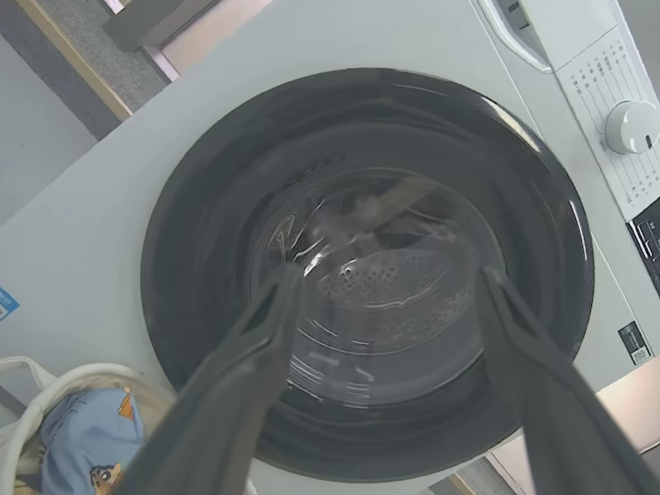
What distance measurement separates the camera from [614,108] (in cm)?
40.7

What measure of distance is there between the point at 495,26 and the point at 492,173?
0.14m

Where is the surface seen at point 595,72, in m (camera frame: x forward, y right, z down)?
(0.398, 0.269, -0.179)

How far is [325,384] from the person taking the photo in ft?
1.84

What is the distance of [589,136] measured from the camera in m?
0.41

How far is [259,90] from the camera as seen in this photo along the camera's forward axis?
1.357 feet

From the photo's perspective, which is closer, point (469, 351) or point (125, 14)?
point (469, 351)

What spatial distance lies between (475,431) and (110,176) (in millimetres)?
501

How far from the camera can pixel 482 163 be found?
41.6 cm

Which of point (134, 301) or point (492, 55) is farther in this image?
point (134, 301)

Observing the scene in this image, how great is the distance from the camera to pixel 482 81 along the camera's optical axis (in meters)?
0.40

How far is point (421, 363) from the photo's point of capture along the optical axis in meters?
0.55

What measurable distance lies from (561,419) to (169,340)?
1.590 feet

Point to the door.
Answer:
[208,215]

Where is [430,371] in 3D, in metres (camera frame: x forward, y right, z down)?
(0.540, 0.126, 0.158)

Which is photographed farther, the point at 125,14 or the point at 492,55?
the point at 125,14

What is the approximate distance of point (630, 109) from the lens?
1.301 ft

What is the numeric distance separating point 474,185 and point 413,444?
33.5 centimetres
